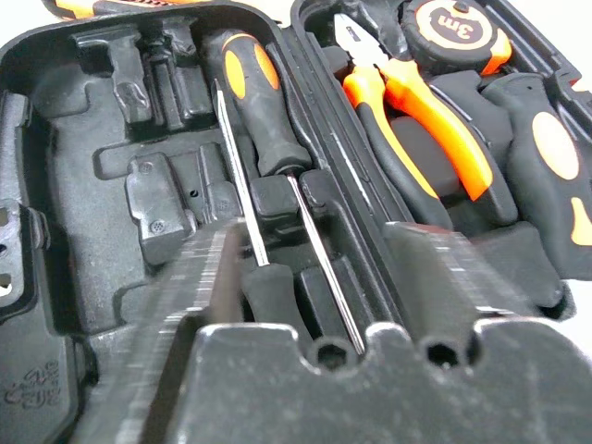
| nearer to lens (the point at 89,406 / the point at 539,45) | The point at 89,406 |
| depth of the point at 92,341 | 0.128 m |
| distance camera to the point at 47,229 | 0.143 m |
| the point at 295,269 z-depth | 0.156 m |
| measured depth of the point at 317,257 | 0.152 m |
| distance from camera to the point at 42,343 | 0.120 m |
